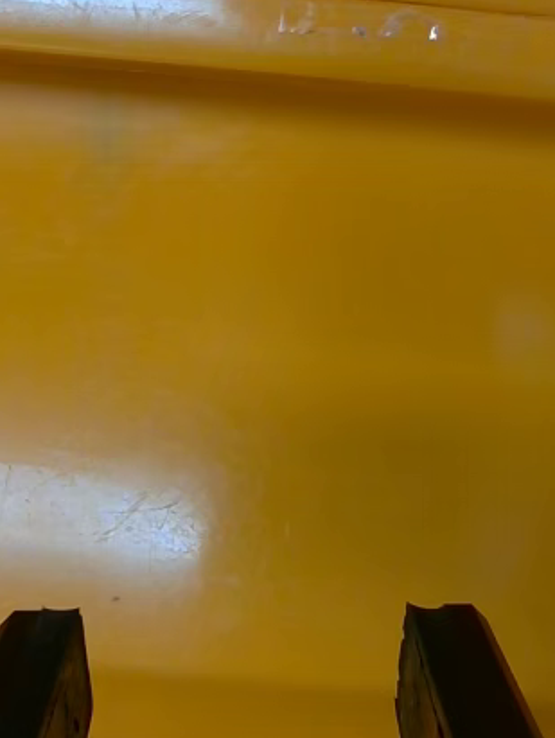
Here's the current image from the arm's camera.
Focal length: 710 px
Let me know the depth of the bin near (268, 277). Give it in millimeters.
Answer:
218mm
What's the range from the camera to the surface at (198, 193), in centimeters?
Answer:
20.6cm
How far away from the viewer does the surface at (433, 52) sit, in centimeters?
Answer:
13.4cm
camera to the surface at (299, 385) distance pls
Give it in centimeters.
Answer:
23.4cm
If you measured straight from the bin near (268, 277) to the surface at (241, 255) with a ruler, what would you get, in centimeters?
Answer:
1.1cm
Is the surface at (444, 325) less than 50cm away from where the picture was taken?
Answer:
Yes
